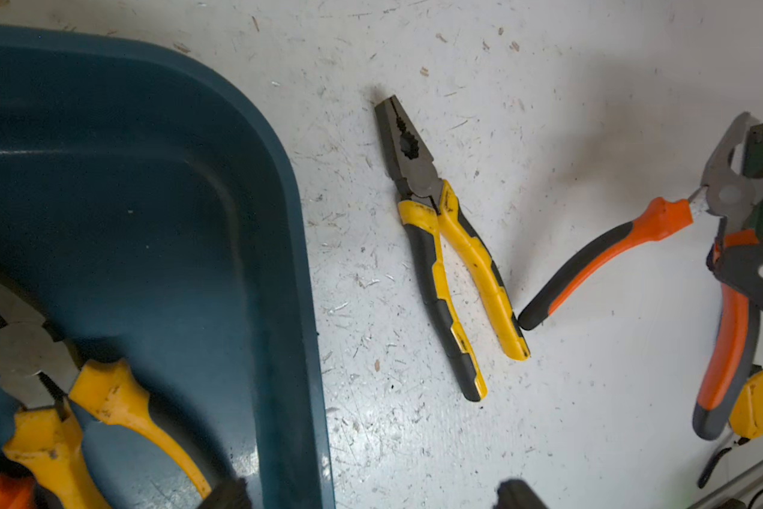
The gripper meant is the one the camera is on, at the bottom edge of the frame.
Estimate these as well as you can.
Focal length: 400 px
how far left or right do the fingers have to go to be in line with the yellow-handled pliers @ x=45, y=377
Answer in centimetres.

Just about 13 centimetres to the left.

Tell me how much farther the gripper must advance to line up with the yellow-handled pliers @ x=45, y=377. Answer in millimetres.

62 millimetres or so.

